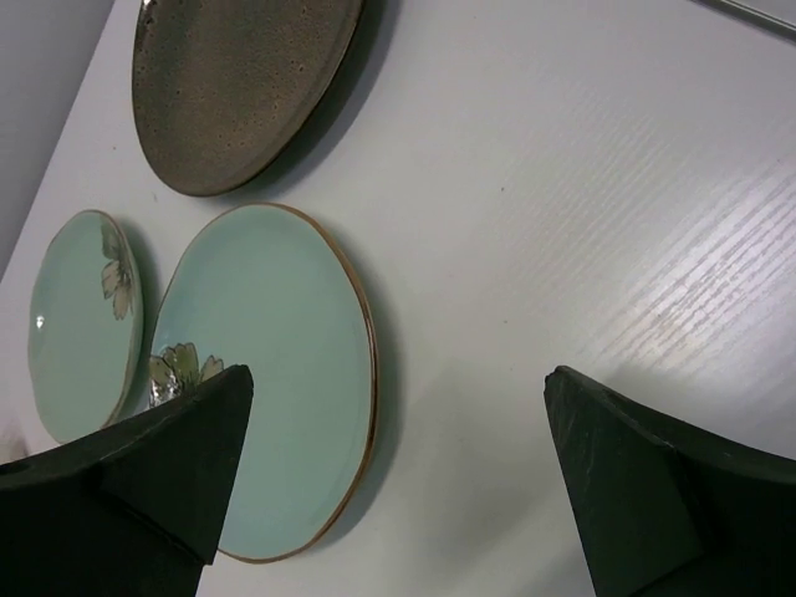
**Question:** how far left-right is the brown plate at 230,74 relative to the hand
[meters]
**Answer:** 0.116 meters left or so.

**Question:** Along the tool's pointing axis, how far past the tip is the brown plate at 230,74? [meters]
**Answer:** The brown plate at 230,74: 0.257 meters.

